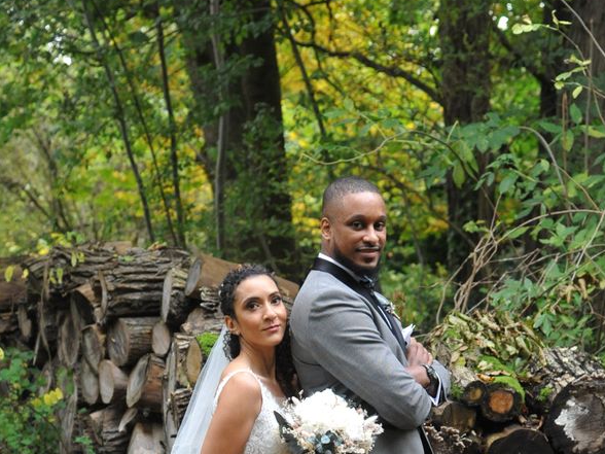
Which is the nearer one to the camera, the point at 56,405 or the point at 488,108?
the point at 56,405

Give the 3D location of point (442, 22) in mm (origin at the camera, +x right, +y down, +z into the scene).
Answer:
(1287, -1876, 9806)

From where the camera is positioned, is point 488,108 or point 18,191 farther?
point 18,191

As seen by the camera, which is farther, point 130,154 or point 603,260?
point 130,154

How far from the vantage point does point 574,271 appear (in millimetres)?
5865

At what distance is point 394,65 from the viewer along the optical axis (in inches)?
426

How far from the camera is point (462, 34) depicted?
999 cm

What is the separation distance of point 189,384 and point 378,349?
2314 mm

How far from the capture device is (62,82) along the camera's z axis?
541 inches

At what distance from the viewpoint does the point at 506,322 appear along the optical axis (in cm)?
527

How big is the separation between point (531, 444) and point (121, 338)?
129 inches

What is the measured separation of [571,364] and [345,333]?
1837mm

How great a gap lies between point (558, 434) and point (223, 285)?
172 centimetres

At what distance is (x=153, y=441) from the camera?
6793mm

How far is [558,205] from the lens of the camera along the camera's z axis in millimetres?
7286

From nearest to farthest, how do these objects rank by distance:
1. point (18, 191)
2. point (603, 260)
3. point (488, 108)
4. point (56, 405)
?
point (603, 260)
point (56, 405)
point (488, 108)
point (18, 191)

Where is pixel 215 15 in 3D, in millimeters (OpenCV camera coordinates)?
(-805, -1954, 9902)

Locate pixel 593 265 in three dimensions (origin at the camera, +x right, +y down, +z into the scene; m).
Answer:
(1.61, 0.21, 5.94)

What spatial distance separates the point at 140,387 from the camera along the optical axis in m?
6.67

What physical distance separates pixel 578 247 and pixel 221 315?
2.06 meters

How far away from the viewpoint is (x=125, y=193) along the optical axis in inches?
612

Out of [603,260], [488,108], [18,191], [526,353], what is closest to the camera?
[526,353]

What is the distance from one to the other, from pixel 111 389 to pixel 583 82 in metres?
4.11
